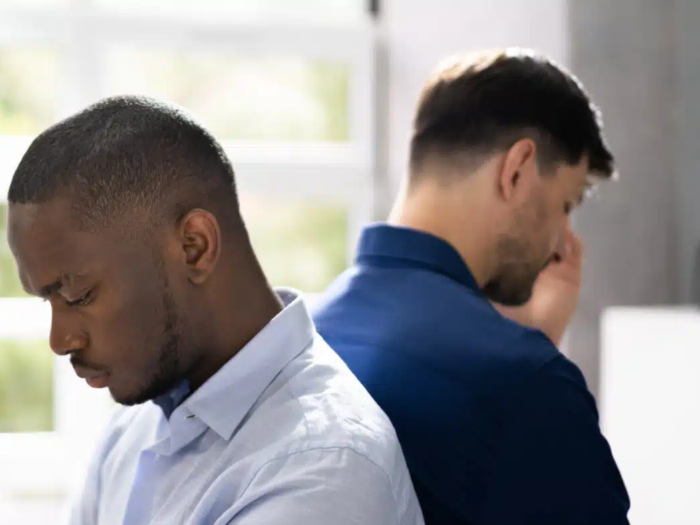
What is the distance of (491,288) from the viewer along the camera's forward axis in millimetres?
1458

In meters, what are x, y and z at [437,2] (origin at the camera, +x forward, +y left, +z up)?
(3.41, -0.27, 0.81)

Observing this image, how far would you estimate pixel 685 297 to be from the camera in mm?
3290

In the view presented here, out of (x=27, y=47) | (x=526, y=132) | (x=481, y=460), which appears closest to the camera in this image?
(x=481, y=460)

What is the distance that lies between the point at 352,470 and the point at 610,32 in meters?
2.49

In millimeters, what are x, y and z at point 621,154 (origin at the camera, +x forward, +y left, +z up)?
(3182, -771, 309)

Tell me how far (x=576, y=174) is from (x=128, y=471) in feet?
2.33

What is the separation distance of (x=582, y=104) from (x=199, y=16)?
216 cm

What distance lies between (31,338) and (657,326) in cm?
178

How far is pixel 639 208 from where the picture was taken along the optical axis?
323 cm

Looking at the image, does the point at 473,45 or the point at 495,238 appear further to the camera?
the point at 473,45

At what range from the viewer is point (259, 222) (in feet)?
11.4

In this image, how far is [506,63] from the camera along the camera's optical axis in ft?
4.50

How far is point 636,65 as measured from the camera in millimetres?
3190

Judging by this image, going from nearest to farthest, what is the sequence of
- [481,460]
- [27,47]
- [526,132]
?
[481,460], [526,132], [27,47]

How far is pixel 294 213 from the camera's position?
11.6 feet

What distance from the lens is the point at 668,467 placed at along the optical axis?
8.93 feet

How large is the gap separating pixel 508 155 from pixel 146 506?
2.07 ft

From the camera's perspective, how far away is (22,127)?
321 centimetres

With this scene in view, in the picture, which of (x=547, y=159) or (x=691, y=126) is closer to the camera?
(x=547, y=159)

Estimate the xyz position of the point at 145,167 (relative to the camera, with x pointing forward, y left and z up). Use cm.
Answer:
(98, 19, 9)

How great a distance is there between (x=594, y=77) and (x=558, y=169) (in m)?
1.77

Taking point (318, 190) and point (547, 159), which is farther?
point (318, 190)
